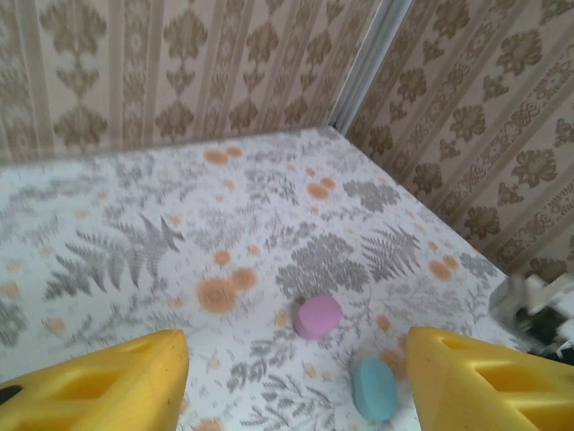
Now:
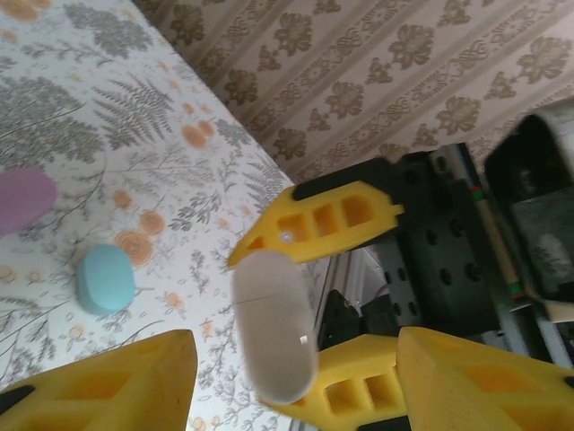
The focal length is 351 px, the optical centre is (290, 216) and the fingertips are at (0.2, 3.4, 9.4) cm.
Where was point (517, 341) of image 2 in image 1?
out of view
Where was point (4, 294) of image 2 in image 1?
[308, 385]
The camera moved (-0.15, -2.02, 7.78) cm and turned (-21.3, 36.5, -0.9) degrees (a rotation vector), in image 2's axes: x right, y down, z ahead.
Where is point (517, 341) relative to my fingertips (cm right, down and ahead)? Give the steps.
Match in image 1: out of view, so can't triangulate
Depth ≈ 11.4 cm
Right of the camera = (x - centre x) × depth / focal length = (517 - 290) × 11.4 / 351 = 7.4 cm
Down from the camera = (y - centre y) × depth / focal length = (341 - 216) × 11.4 / 351 = 4.1 cm
Offset = (right, down, depth) - fingertips = (7.4, 4.1, 11.4) - (0.2, 3.4, 9.4) = (7.2, 0.7, 2.0) cm
Would the fingertips close on that exact spot? no
